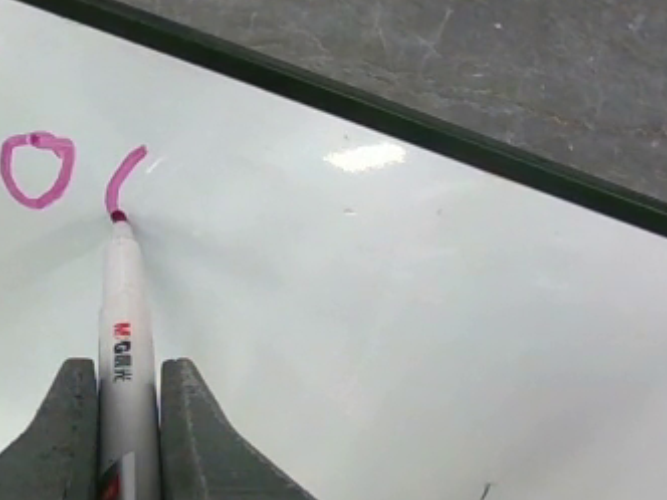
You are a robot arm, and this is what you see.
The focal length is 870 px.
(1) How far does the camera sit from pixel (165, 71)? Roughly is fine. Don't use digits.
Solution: seventeen centimetres
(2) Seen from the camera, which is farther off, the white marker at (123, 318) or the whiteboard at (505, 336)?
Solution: the whiteboard
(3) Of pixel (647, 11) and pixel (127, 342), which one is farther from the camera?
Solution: pixel (647, 11)
